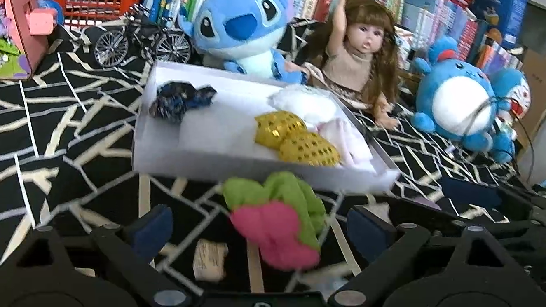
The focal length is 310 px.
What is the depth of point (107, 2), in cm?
44.5
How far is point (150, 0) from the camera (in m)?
0.489
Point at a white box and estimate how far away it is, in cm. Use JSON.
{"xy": [247, 168], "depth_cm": 29.3}
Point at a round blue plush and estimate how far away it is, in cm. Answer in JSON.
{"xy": [457, 97], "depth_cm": 56.7}
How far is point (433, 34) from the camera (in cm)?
68.6
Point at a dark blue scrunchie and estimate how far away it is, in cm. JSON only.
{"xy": [180, 99], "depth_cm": 30.3}
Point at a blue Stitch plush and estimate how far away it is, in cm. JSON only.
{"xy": [238, 26], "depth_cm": 43.4}
